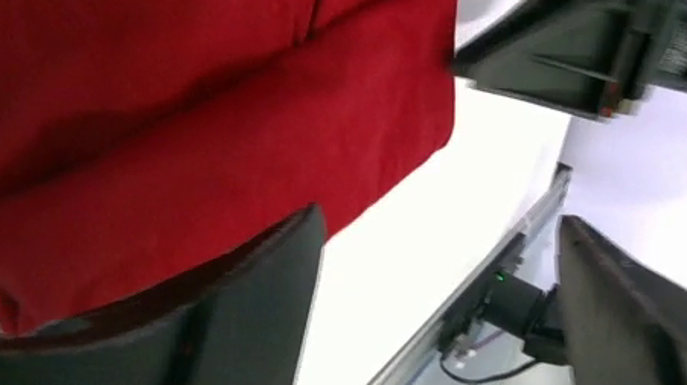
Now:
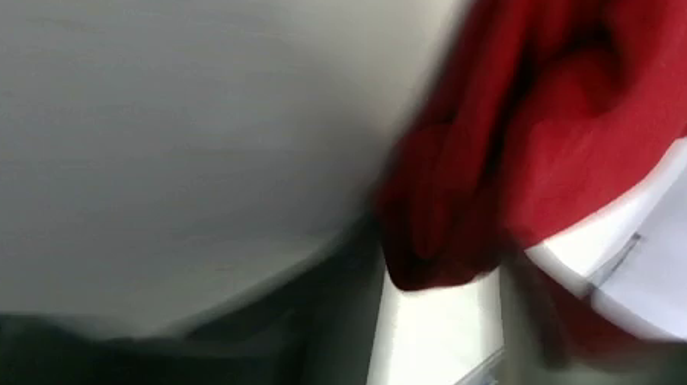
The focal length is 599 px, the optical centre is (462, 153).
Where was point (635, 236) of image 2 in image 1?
[566, 168]
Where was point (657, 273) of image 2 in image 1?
[595, 194]
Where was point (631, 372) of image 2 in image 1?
on the gripper
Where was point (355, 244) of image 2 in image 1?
on the gripper
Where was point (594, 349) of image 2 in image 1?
on the gripper
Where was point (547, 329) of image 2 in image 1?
on the gripper
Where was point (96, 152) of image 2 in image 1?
out of view
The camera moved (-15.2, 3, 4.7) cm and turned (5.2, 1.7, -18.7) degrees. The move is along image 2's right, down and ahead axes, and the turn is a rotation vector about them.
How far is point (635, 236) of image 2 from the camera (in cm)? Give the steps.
In image 1: (566, 168)
Lens distortion: small
Without the rotation = (566, 168) rotated by (-5.2, -1.7, 18.7) degrees = (530, 251)
Disparity in x = 530 − 635 = -105 px
Pixels from centre = 530 − 462 = 68 px
Depth = (focal length × move right − pixels from centre × move ahead) ÷ disparity = (599 × (-15.2) − 68 × 4.7) ÷ (-105) = (-9104.8 − 319.6) ÷ (-105) = -9424.4 ÷ (-105) = 89.8 cm
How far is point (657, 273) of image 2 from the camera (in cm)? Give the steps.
In image 1: (595, 194)
Lens distortion: small
Without the rotation = (595, 194) rotated by (-5.2, -1.7, 18.7) degrees = (549, 286)
Disparity in x = 549 − 657 = -108 px
Pixels from centre = 549 − 462 = 87 px
Depth = (focal length × move right − pixels from centre × move ahead) ÷ disparity = (599 × (-15.2) − 87 × 4.7) ÷ (-108) = (-9104.8 − 408.9) ÷ (-108) = -9513.7 ÷ (-108) = 88.1 cm
